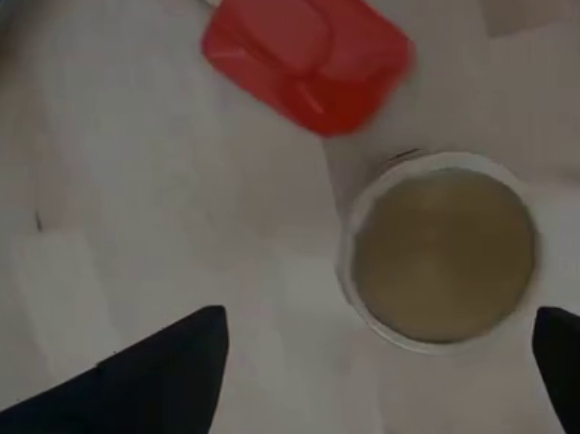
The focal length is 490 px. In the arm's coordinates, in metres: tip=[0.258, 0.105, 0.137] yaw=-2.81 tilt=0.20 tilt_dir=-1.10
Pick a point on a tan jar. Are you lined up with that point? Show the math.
Tan jar: pixel (441, 254)
Spot straight below the gripper: (375, 283)
Error right in the image ≈ 0.018 m
Error up in the image ≈ 0.009 m
Image right, in the arm's axes = (cos(yaw), sin(yaw)) = (cos(-2.81), sin(-2.81)) = (-0.946, -0.326)
Image up, in the arm's axes = (-sin(yaw), cos(yaw)) = (0.326, -0.946)
Move = error right × image right + error up × image up = 0.018 × (-0.946, -0.326) + 0.009 × (0.326, -0.946) = (-0.014, -0.014) m
Goal = tip + move = (0.258, 0.105) + (-0.014, -0.014) = (0.244, 0.091) m
Distance to move = √((-0.014)² + (-0.014)²) = 0.01980 m
Lined up (within 0.02 m)? 0.01980 < 0.02, so yes
